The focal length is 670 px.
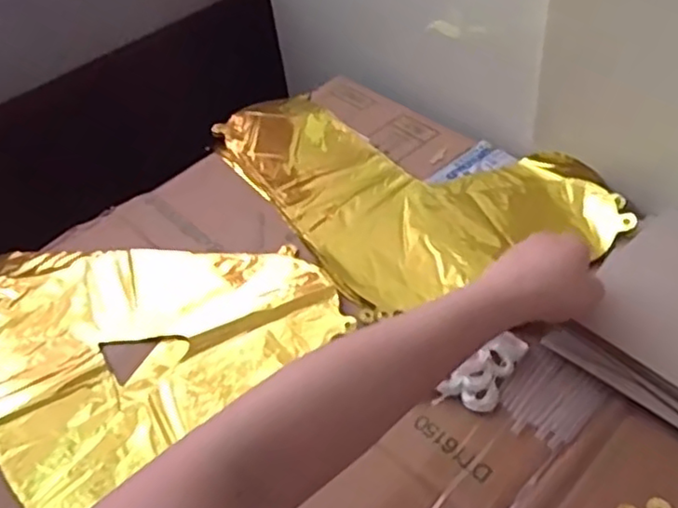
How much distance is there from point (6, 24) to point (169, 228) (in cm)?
55.4

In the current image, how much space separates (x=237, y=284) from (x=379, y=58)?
0.756m

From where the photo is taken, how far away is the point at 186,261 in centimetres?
62.4

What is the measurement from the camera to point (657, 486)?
1.454 ft

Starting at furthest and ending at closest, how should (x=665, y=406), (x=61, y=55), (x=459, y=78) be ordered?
(x=459, y=78)
(x=61, y=55)
(x=665, y=406)

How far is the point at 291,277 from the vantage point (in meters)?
0.589

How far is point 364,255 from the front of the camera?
0.611 meters

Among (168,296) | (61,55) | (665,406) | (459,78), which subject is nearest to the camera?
(665,406)

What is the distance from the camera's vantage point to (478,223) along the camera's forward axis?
0.629 meters

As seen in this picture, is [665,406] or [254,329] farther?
[254,329]

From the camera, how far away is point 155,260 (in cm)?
63.0

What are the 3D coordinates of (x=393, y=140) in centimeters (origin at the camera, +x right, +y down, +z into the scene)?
(5.9, -12.3, 72.8)

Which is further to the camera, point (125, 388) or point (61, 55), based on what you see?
point (61, 55)

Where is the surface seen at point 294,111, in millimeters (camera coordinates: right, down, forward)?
(-52, -168, 793)

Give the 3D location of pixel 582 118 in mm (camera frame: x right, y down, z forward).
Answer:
(230, -128, 638)

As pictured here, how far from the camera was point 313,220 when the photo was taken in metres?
0.650

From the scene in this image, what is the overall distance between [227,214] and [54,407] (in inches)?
9.16

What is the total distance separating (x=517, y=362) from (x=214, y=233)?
1.003 feet

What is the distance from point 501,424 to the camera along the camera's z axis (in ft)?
1.598

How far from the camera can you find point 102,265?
63.3 cm

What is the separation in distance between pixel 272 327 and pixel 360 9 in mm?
774

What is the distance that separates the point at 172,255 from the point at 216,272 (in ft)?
0.178

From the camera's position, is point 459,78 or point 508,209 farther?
point 459,78
